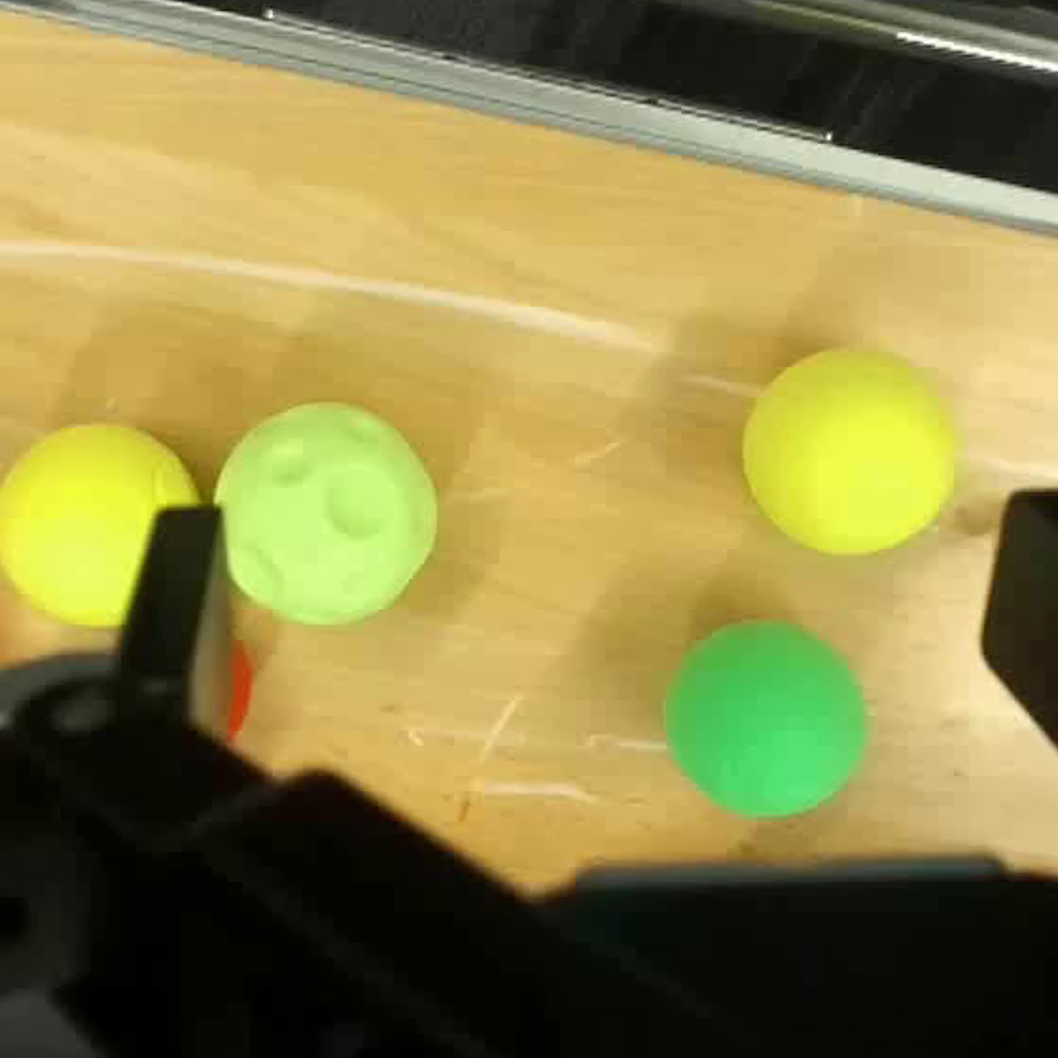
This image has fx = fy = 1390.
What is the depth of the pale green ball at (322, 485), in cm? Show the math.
True size ~ 6.5 cm
Opposite edges: (306, 403), (351, 624)
Apparent size = sqrt((351 - 306)**2 + (624 - 403)**2) = 226 px
Depth = focal length * true size / apparent size = 1390 * 6.5 / 226 = 40.0 cm
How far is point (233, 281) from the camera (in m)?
0.425
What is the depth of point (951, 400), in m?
0.419
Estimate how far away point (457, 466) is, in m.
0.432
